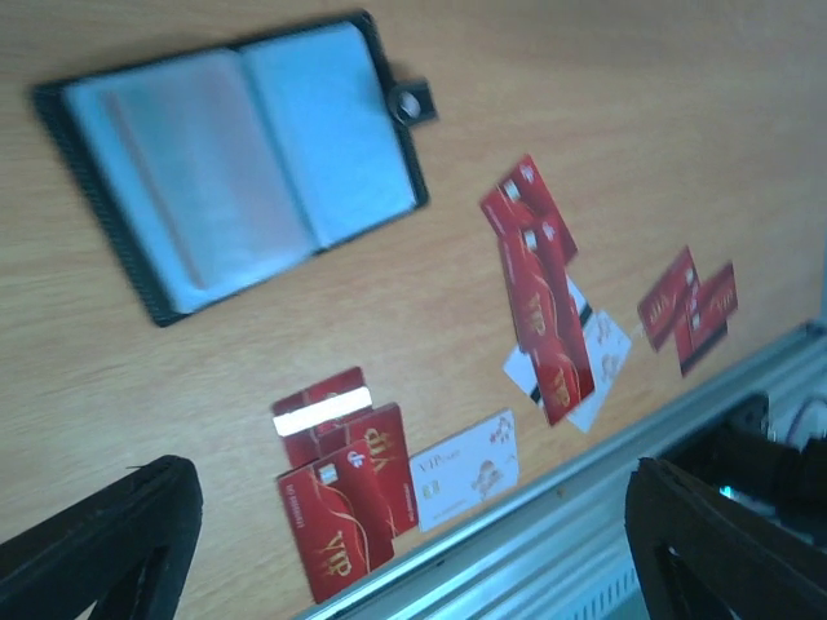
Q1. Dragging the mouse pointer from the red VIP card located at (331, 496) to the white credit card located at (469, 468) in this image, which way would it move, right or left?
A1. right

Q2. To check whether a tray fits between them, you run a ruler from the red VIP card located at (331, 496) toward the white credit card located at (469, 468). Which way in the picture does it point, right or left?
A2. right

